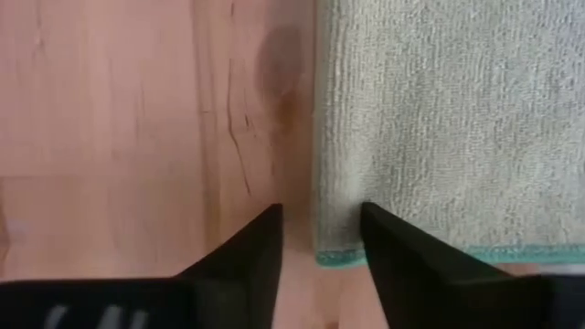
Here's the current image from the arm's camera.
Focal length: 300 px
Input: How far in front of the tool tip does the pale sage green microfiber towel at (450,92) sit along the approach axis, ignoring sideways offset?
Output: 1.4 centimeters
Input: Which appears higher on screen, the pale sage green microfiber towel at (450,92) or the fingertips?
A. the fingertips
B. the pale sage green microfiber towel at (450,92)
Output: B
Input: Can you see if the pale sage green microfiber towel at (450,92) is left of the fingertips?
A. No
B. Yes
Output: A
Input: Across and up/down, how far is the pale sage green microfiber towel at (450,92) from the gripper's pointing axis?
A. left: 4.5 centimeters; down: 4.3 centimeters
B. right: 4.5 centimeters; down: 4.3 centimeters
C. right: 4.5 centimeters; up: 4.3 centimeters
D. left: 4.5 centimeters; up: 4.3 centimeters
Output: C
